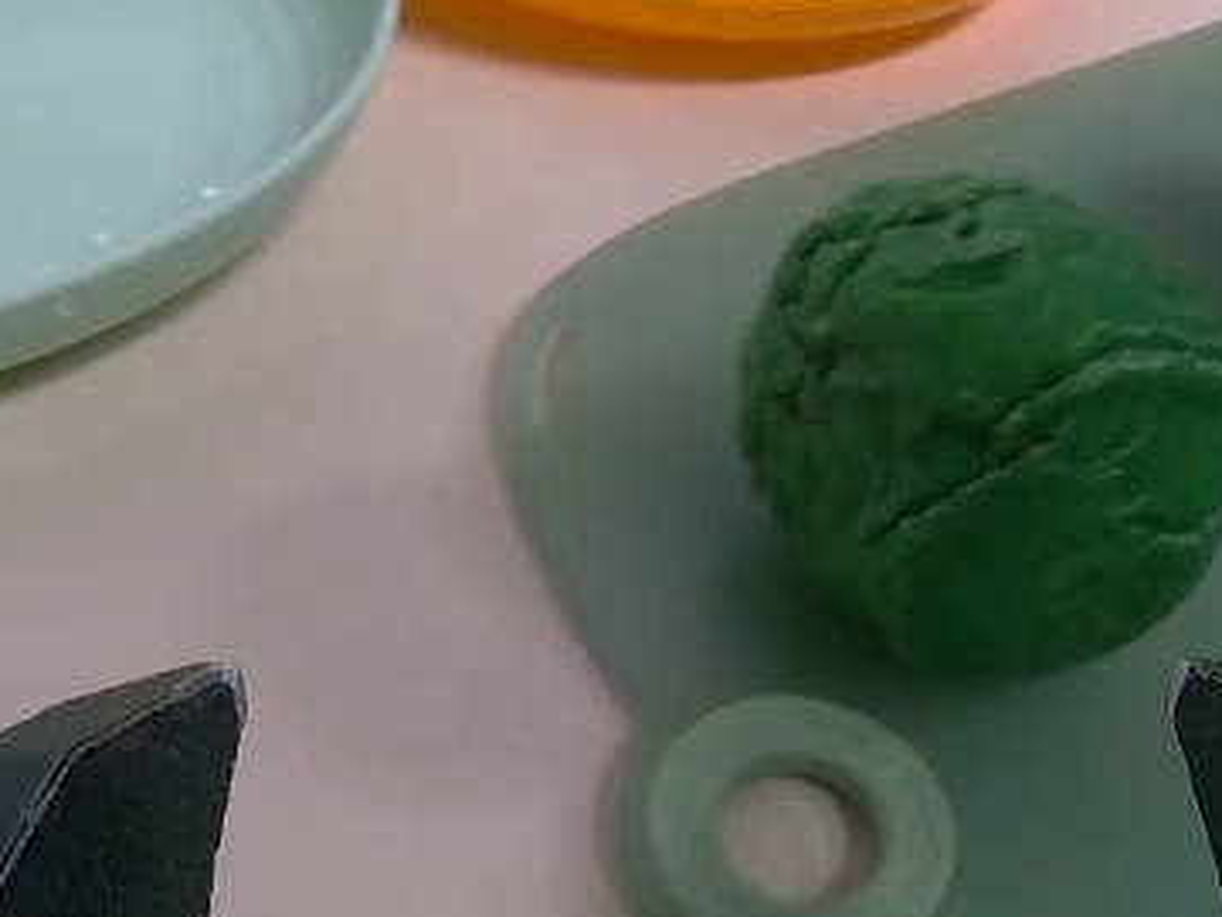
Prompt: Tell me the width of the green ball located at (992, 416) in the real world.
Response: Around 6.0cm.

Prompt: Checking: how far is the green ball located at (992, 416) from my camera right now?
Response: Around 13.5cm.

